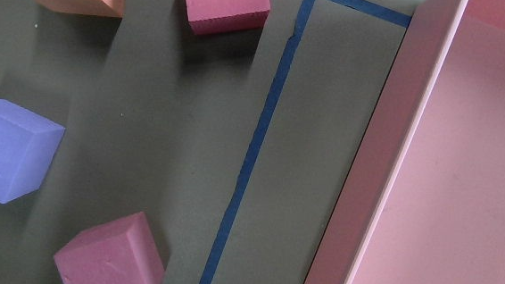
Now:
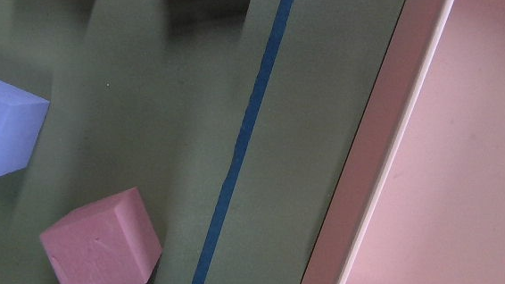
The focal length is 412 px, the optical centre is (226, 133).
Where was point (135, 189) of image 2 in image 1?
[142, 214]
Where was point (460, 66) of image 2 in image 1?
[445, 113]
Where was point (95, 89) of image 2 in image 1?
[109, 118]
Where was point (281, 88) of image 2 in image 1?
[283, 125]
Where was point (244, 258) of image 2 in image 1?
[241, 282]
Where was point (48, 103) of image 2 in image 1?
[64, 129]
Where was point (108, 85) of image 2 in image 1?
[122, 115]
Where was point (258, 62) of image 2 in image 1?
[263, 100]
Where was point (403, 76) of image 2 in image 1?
[396, 124]
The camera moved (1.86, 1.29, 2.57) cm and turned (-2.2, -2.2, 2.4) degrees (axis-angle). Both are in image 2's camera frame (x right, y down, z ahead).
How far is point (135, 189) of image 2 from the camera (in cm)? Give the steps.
Same point in image 1: (142, 214)
Lens distortion: small
Without the rotation = (142, 214) rotated by (2.2, 2.2, -2.4) degrees = (162, 200)
Shift in x = 162 - 135 = 27 px
Pixels from centre = 162 - 226 = -64 px
Depth = (focal length · move right - pixels from centre · move ahead) / shift = (412 · 1.86 - (-64) · 2.57) / 27 = (766.32 - (-164.48)) / 27 = 930.8 / 27 = 34.5 cm
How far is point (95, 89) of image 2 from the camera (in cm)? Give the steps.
Same point in image 1: (109, 118)
Lens distortion: small
Without the rotation = (109, 118) rotated by (2.2, 2.2, -2.4) degrees = (125, 107)
Shift in x = 125 - 95 = 30 px
Pixels from centre = 125 - 226 = -101 px
Depth = (focal length · move right - pixels from centre · move ahead) / shift = (412 · 1.86 - (-101) · 2.57) / 30 = (766.32 - (-259.57)) / 30 = 1025.89 / 30 = 34.2 cm
